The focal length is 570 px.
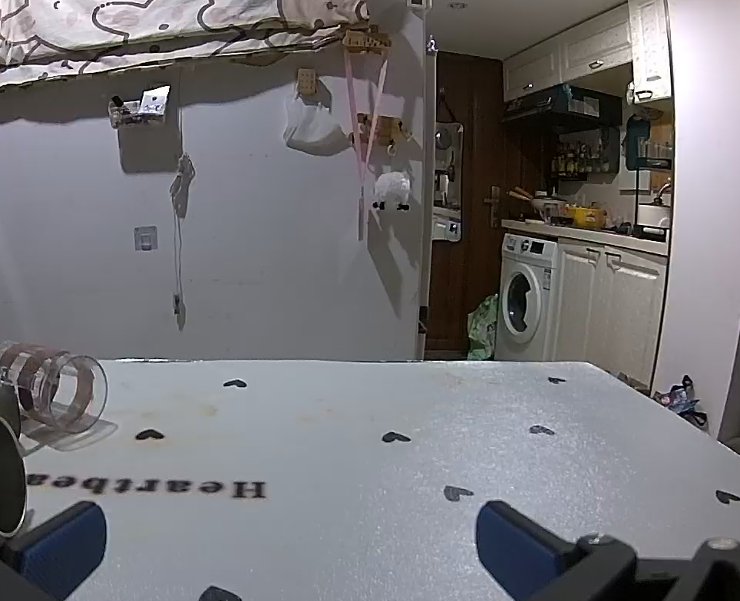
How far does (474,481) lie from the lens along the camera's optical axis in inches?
17.76

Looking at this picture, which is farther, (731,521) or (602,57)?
(602,57)

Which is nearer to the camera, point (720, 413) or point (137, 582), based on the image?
point (137, 582)

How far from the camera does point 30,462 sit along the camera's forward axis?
1.348ft

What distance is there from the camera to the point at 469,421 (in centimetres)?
58.4

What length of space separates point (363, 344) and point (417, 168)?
17.45 inches

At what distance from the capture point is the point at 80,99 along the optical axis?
117.5cm

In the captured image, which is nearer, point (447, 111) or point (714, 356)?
point (714, 356)

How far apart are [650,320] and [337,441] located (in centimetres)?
188.5

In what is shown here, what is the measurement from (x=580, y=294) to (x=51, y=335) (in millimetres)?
2194

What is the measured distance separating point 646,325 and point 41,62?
2.155m

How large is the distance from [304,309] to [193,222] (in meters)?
0.335

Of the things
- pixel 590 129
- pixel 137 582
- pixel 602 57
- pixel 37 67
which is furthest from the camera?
pixel 590 129

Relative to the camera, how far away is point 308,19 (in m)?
1.207

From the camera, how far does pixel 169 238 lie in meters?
1.275

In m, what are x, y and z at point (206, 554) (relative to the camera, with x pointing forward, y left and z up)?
(0.323, 0.101, -0.158)

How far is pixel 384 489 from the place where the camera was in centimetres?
43.1

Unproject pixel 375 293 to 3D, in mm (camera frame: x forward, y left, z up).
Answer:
(1379, -14, 17)

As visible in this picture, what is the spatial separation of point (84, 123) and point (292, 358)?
2.497ft

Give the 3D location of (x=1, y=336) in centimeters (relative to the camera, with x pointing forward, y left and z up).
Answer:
(122.0, 91.5, -7.1)

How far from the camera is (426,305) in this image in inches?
56.72

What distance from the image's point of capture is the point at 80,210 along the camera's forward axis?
1222 millimetres

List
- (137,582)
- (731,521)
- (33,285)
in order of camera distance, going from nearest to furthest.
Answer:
(137,582)
(731,521)
(33,285)
